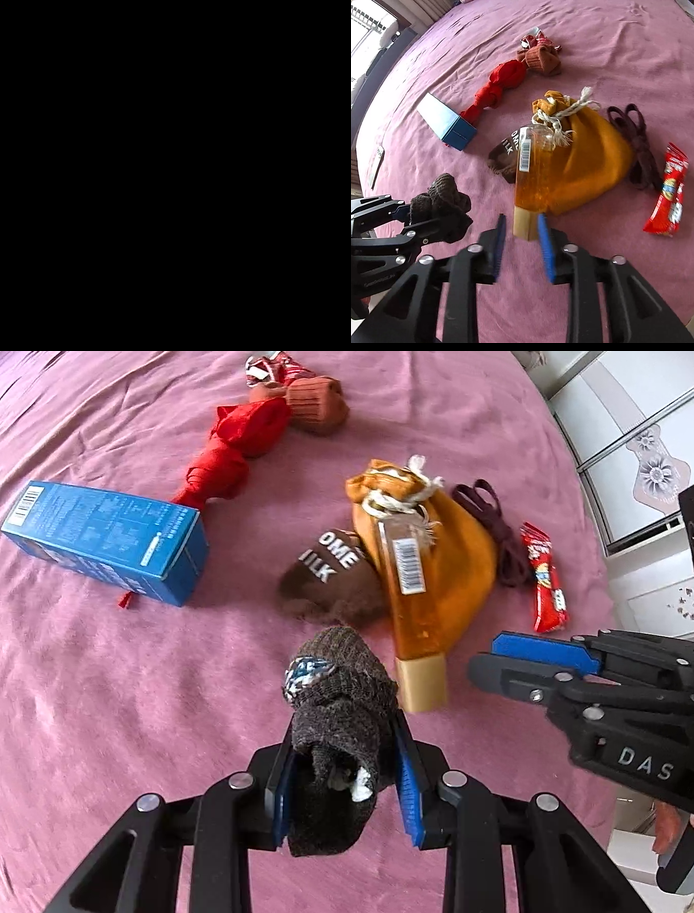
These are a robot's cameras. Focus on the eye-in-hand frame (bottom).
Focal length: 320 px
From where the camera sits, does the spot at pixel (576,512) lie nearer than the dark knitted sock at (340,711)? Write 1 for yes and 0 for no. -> 0
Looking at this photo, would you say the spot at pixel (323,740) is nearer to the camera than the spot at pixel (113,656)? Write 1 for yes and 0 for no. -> 1
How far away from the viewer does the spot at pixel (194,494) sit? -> 178 millimeters
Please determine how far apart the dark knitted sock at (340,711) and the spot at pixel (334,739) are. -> 10 millimeters
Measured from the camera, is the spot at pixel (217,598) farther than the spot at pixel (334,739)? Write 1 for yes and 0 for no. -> 1
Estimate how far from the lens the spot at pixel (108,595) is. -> 165 millimeters
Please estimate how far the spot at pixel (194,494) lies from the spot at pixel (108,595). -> 89 millimeters
